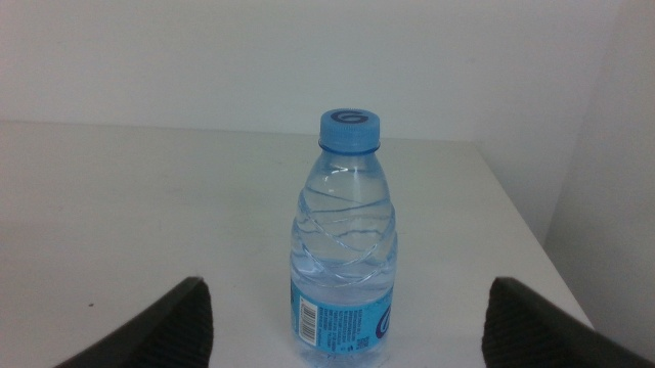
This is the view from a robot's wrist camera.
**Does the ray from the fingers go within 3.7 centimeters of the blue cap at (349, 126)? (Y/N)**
Y.

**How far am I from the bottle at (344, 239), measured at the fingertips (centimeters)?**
Roughly 12.4 centimeters.

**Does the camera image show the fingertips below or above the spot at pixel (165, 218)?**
Below.

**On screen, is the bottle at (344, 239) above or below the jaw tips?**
Above.

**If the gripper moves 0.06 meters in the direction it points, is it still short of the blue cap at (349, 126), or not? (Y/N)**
Y.

